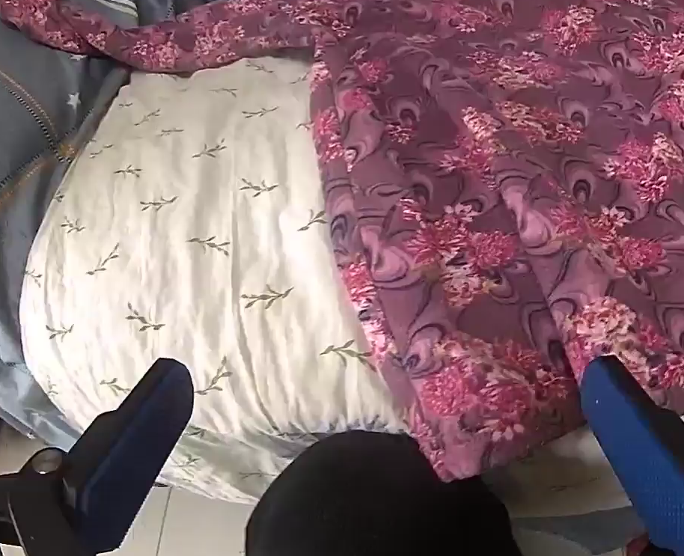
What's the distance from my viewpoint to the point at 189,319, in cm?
23.0 cm
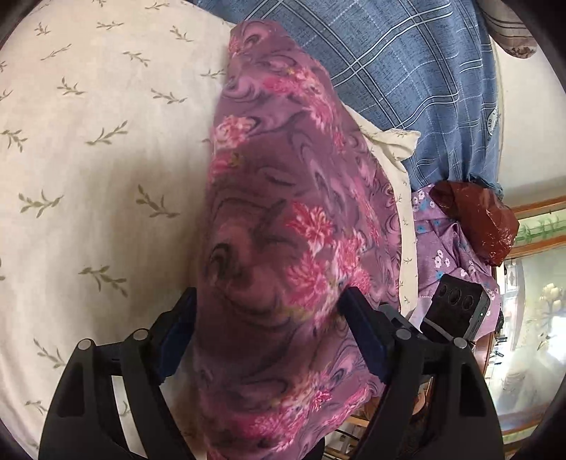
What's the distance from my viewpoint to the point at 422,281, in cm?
39.9 cm
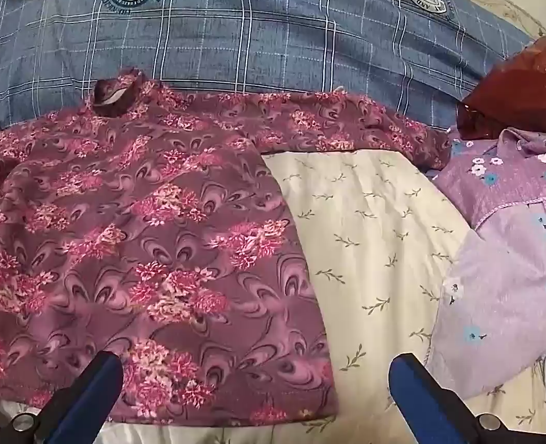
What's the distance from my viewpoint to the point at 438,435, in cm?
6.5 cm
